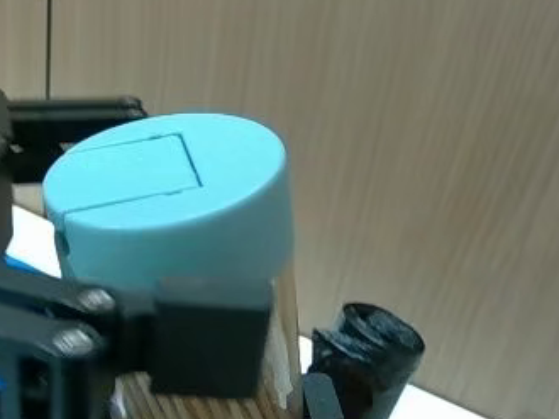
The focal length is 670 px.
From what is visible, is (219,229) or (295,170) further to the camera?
(295,170)

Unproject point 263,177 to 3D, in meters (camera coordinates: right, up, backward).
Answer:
(-0.003, 0.006, -0.114)

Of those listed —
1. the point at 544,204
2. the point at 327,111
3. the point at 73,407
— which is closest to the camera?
the point at 73,407

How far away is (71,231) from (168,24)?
1.572ft

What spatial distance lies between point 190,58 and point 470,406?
14.49 inches

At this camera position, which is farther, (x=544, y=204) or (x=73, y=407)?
(x=544, y=204)

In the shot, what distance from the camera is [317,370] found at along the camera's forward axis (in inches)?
13.90

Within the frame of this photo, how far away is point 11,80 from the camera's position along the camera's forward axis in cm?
65.0

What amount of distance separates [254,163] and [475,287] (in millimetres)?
444

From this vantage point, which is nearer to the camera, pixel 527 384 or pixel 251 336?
pixel 251 336

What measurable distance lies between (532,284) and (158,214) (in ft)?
1.497

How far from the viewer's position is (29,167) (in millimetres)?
170

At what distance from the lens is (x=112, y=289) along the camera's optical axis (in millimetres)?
100

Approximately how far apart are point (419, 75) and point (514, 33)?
66mm

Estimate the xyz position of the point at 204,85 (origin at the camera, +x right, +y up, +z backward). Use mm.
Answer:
(-64, 105, -560)

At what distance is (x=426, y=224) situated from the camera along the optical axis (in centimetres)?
52.6

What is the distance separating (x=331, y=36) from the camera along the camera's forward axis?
50.1cm

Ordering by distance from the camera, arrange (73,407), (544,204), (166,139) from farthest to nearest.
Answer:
(544,204), (166,139), (73,407)

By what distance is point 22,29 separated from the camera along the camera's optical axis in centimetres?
62.0

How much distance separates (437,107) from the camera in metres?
0.489

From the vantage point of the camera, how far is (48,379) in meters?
0.091

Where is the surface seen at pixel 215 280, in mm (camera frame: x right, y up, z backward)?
(-10, -11, -105)

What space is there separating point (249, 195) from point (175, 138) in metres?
0.028
